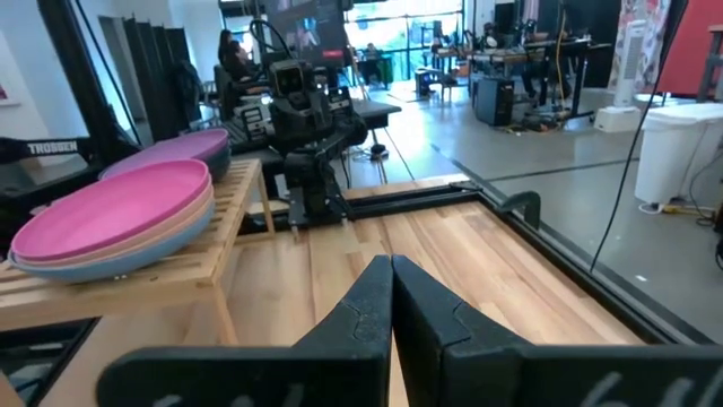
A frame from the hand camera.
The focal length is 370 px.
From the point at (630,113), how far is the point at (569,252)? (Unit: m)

4.28

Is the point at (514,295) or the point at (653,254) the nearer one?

point at (514,295)

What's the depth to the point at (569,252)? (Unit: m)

0.59

